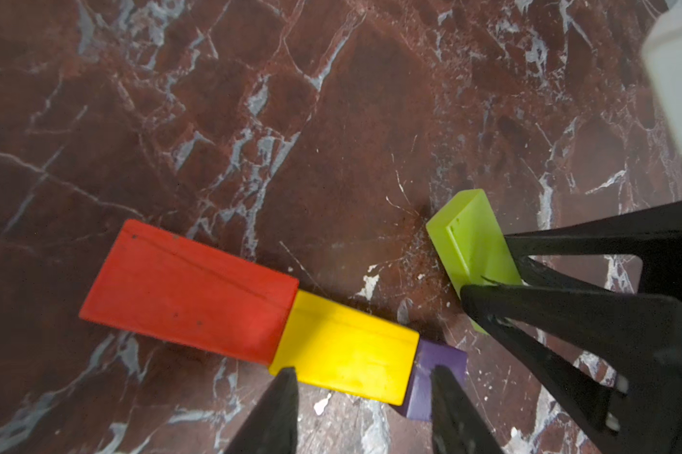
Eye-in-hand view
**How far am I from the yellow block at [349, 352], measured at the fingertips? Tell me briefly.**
Around 3.5 centimetres, I'd say.

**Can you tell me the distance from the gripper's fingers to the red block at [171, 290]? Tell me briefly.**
Approximately 6.7 centimetres.

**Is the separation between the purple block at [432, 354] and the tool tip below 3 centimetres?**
No.

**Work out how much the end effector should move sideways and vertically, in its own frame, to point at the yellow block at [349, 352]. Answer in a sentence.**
The sideways and vertical offset from the gripper's axis to the yellow block at [349, 352] is 0.6 centimetres left and 2.1 centimetres down.

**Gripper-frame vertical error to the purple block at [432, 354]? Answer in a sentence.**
The TCP, moving up or down in the tool frame to center on the purple block at [432, 354], needs to go 3.5 centimetres down.

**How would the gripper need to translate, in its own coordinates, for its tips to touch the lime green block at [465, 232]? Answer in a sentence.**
You'd move 4.6 centimetres right, 0.9 centimetres up and 6.3 centimetres forward.

